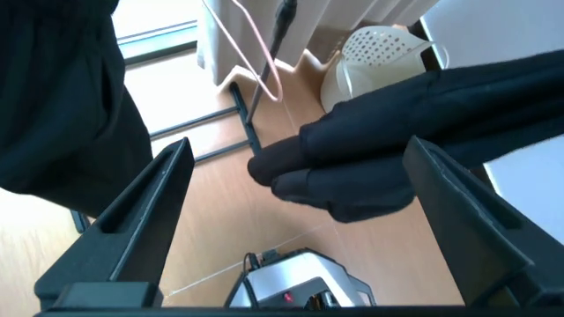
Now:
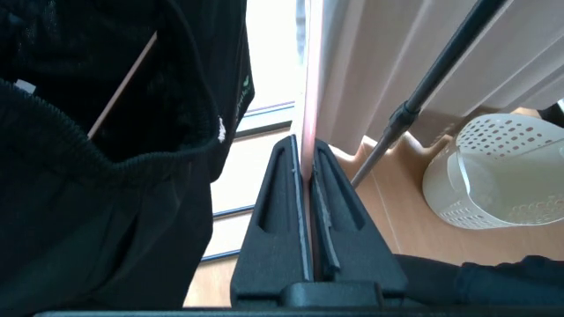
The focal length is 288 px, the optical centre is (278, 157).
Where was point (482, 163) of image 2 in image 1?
[365, 73]
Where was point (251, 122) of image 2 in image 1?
[153, 43]
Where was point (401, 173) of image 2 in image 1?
[303, 86]
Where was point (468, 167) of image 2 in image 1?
[353, 75]
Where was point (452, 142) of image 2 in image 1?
[341, 53]
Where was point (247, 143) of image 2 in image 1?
[152, 67]
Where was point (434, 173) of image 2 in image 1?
[328, 83]
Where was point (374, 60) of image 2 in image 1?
out of view
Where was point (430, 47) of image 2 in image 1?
out of view
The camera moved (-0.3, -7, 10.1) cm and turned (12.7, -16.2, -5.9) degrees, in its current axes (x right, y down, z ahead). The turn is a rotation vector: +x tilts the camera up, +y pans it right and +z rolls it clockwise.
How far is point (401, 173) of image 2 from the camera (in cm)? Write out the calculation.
Match in image 1: (303, 86)
Lens distortion: small
Without the rotation = (303, 86) rotated by (-12.7, 16.2, 5.9) degrees = (392, 156)
Parallax in y = 156 - 173 = -17 px
Pixels from centre = 156 - 157 = -1 px
Depth = (focal length · move down - pixels from centre · move ahead) / parallax = (288 · (-7) - (-1) · 10.1) / (-17) = (-2016 - (-10.1)) / (-17) = -2005.9 / (-17) = 118.0 cm
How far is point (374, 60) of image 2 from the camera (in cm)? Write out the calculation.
Match in image 1: out of view, so can't triangulate
Depth ≈ 70.1 cm
